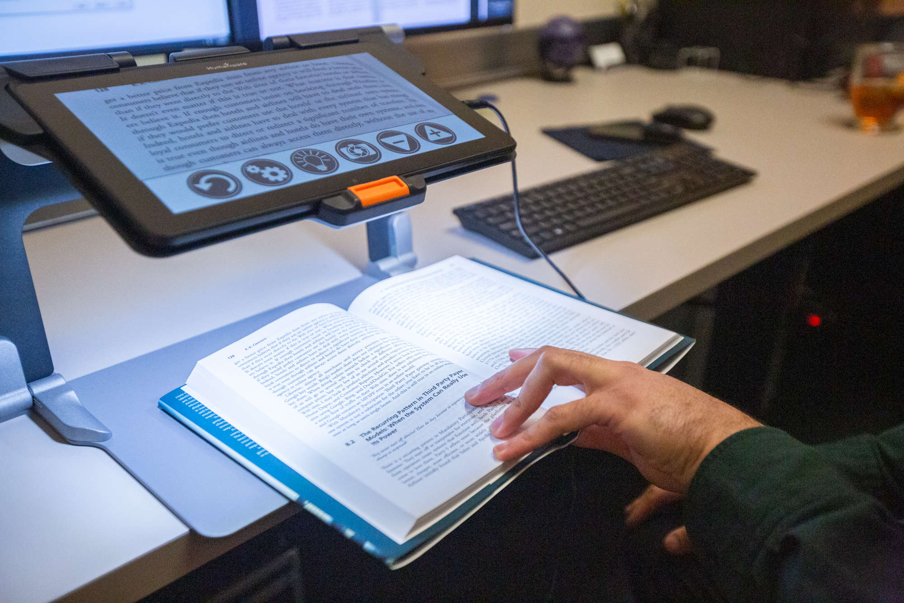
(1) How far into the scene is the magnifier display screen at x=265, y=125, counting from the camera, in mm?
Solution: 581
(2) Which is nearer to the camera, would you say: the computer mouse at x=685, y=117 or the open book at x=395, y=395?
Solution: open book
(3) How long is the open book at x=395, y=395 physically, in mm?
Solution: 304
